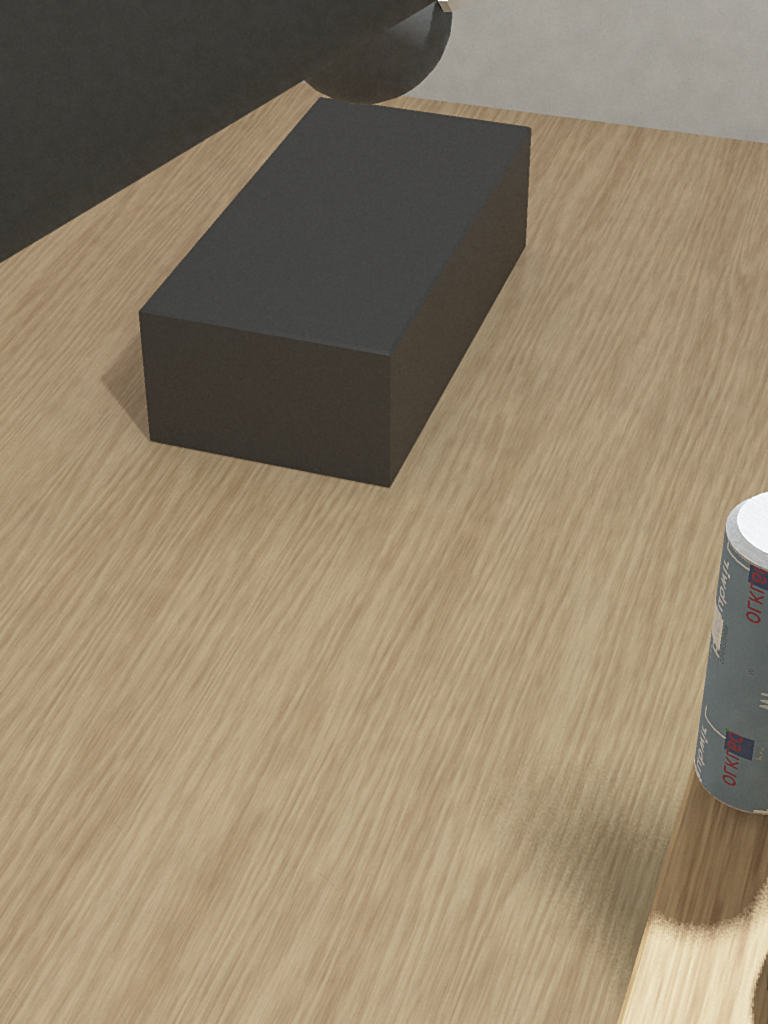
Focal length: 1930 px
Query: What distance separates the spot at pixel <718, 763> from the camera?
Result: 31.1 inches
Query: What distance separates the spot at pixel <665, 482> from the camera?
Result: 100.9 inches
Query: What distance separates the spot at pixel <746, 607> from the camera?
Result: 29.1 inches
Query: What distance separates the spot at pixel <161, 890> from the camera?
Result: 78.3 inches
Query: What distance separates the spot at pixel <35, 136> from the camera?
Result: 10.8 inches
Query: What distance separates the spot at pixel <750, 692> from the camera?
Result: 29.9 inches
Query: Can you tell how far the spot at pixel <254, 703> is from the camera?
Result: 87.3 inches
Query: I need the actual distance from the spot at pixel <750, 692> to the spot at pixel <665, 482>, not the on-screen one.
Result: 71.7 inches
